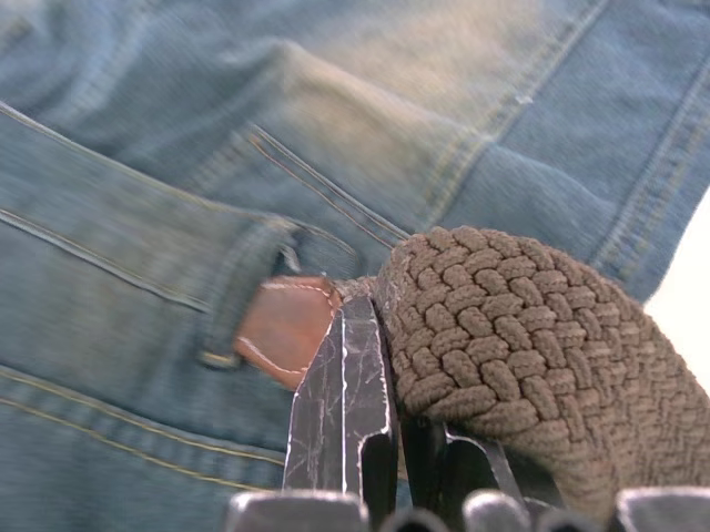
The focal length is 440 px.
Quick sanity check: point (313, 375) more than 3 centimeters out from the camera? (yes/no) Yes
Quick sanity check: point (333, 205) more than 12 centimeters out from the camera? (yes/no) Yes
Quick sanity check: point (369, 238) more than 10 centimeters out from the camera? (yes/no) Yes
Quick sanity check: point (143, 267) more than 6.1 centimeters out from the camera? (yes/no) Yes
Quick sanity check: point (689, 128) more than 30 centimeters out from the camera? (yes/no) No
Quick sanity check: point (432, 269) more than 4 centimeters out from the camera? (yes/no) Yes
